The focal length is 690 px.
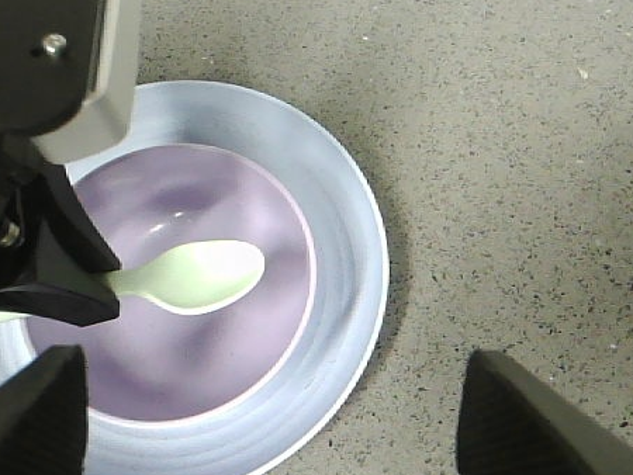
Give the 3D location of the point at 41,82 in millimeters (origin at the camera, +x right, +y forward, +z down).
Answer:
(-58, 145, -33)

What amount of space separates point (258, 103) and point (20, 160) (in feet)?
0.726

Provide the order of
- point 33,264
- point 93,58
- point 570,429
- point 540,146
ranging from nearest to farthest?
point 570,429
point 93,58
point 33,264
point 540,146

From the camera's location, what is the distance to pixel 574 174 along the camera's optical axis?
385 mm

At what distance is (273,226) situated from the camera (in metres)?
0.336

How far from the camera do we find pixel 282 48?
0.433 meters

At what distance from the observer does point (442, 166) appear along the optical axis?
39.0 centimetres

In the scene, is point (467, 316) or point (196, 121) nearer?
point (467, 316)

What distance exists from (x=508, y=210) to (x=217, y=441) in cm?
19.1

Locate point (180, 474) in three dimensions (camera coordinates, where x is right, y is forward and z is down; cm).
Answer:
(-6.0, 30.7, 10.4)

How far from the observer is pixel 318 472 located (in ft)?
1.049

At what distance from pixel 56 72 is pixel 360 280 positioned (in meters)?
0.220

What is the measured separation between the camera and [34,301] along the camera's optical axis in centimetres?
23.8

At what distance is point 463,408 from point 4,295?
0.550 feet

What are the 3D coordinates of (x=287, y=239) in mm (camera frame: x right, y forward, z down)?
(-14, 328, 1)

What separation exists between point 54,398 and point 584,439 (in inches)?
2.83

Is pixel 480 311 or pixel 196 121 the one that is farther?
pixel 196 121

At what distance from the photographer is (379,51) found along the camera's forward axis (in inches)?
16.88

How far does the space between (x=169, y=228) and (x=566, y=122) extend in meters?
0.227

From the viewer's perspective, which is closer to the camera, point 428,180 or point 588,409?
point 588,409

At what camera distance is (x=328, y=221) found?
0.364 m

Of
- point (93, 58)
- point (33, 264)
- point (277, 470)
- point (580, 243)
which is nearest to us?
point (93, 58)

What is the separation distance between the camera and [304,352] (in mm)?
337
